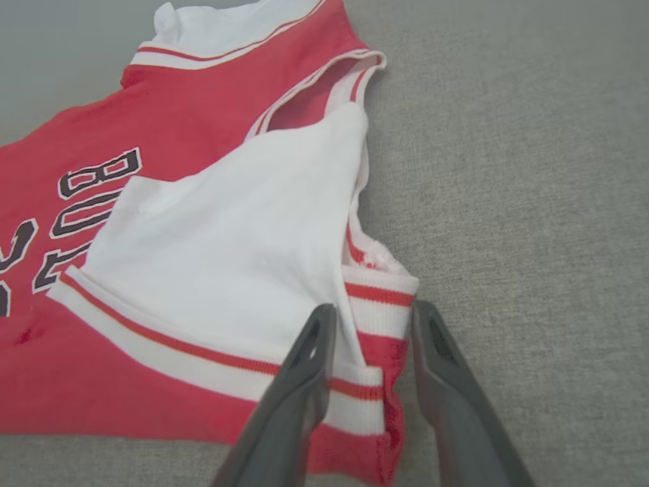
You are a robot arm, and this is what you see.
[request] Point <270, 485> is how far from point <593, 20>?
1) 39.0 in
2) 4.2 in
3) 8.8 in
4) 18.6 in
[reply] 3) 8.8 in
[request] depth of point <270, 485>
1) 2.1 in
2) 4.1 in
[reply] 1) 2.1 in
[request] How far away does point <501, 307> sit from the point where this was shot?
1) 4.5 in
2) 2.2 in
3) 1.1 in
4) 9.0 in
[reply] 1) 4.5 in
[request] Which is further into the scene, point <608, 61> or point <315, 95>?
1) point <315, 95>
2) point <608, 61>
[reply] 1) point <315, 95>
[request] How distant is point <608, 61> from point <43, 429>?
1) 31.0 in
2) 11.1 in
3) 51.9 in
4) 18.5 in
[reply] 2) 11.1 in
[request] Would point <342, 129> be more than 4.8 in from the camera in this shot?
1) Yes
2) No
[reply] 1) Yes
